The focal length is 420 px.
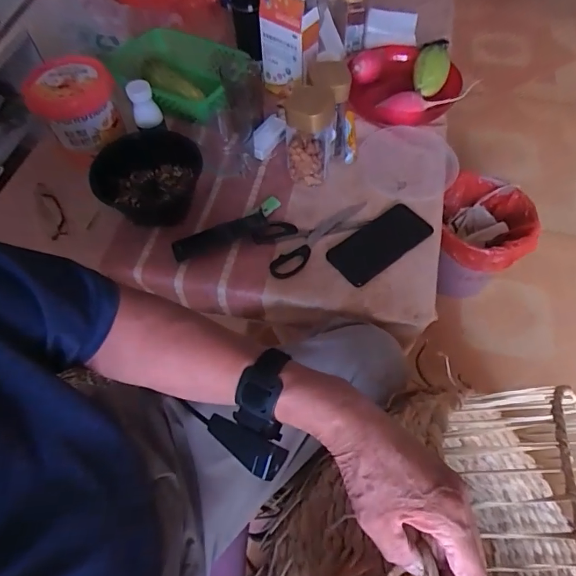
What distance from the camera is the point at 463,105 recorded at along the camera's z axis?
1347 mm

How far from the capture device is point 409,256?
62.7cm

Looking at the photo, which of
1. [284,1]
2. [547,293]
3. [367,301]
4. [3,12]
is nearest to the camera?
[367,301]

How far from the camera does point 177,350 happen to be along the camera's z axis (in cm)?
36.0

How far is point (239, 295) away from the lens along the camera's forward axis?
62.6 cm

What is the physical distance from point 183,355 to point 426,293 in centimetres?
37.9

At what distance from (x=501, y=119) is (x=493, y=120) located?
0.022 metres

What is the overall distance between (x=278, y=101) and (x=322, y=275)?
42.9 cm

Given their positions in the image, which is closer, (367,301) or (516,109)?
(367,301)

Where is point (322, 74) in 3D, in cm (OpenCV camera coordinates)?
(5.3, -32.5, 64.7)

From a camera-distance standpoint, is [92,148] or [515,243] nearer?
[92,148]

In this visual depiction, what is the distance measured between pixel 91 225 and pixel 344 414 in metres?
0.550

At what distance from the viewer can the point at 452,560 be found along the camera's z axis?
0.962 ft

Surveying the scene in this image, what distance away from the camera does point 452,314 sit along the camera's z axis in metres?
1.060

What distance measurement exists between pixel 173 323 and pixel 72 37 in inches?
30.33

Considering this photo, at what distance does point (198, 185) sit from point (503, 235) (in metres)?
0.695

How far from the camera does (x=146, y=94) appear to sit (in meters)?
0.702

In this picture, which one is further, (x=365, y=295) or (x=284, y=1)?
(x=284, y=1)

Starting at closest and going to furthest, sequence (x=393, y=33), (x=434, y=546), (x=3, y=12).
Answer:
1. (x=434, y=546)
2. (x=3, y=12)
3. (x=393, y=33)

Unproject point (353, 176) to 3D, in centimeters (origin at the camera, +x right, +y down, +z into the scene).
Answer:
(11.3, -19.2, 73.1)

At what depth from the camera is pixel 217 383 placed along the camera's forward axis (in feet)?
1.173

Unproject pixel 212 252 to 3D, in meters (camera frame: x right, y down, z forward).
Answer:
(-0.112, -0.052, 0.632)

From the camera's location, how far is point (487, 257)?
0.894 m
